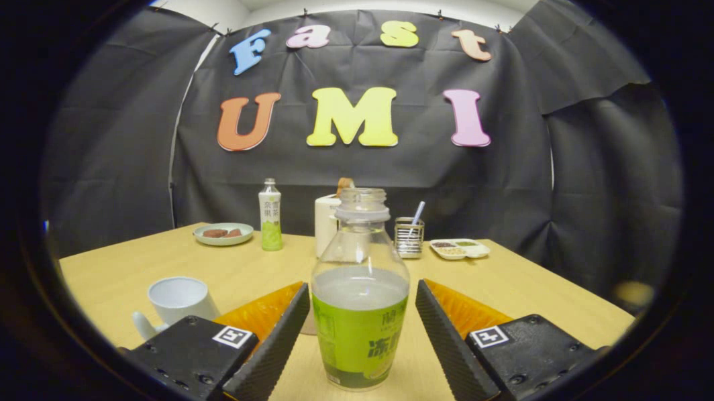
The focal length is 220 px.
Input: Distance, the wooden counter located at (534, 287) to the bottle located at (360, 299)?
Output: 38.4 cm
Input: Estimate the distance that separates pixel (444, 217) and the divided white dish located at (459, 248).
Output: 22.9 cm
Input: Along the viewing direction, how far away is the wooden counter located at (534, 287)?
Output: 26.3 cm
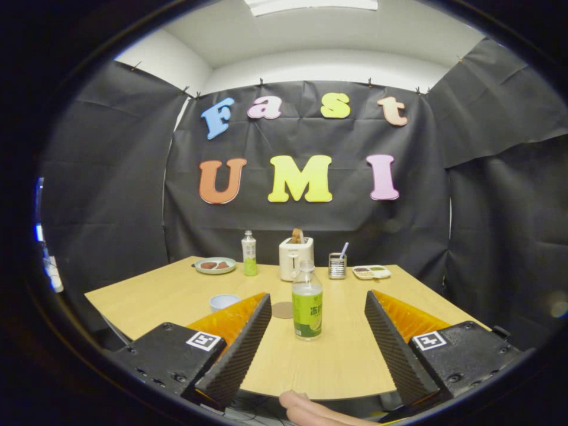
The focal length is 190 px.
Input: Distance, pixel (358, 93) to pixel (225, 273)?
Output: 144.9 cm
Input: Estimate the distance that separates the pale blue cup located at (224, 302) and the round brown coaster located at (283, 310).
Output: 16.5 cm
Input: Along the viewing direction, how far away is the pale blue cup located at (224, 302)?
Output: 37.6 cm
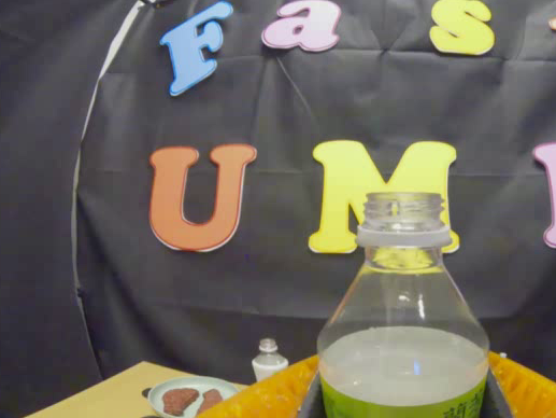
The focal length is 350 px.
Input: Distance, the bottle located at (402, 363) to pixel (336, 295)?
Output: 68.4 cm
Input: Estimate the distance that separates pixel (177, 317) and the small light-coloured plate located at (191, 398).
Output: 26.0 cm
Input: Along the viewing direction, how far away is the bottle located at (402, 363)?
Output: 8.7 cm
